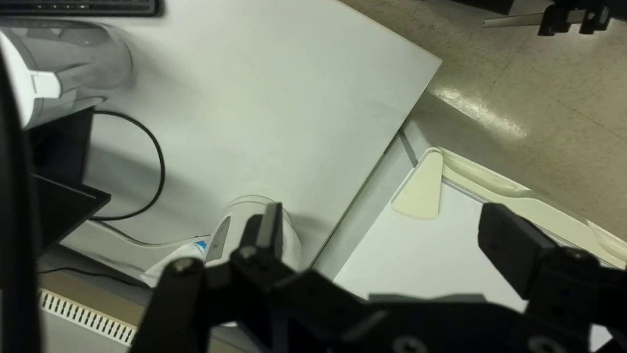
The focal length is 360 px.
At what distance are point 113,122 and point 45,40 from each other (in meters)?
0.28

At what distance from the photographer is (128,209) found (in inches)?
34.14

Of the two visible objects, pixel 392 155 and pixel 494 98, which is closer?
pixel 392 155

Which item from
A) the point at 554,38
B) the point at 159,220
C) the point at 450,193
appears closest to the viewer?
the point at 450,193

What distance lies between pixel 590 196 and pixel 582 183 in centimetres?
7.5

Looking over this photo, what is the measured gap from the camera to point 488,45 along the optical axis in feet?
4.38

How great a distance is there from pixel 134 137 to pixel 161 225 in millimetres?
227

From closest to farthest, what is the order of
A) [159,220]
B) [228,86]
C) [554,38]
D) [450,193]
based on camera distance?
1. [450,193]
2. [228,86]
3. [159,220]
4. [554,38]

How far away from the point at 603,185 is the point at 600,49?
0.56 m

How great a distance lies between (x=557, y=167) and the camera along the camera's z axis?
1475 millimetres

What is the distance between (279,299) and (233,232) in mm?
637

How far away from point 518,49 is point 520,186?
96.7cm

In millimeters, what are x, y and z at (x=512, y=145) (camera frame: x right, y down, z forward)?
(804, -133, 1460)

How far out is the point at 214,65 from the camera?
0.70 m

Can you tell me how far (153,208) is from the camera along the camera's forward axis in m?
0.86

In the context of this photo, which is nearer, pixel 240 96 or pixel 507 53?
pixel 240 96

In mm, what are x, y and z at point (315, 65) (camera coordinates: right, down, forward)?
(2, -211, 676)

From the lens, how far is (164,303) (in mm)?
92

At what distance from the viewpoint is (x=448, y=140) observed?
68.1cm

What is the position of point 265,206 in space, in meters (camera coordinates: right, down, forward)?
(-0.109, 0.063, 0.803)

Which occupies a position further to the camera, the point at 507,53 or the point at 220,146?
the point at 507,53

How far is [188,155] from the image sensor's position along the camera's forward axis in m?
0.79

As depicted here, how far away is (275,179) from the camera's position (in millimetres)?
790
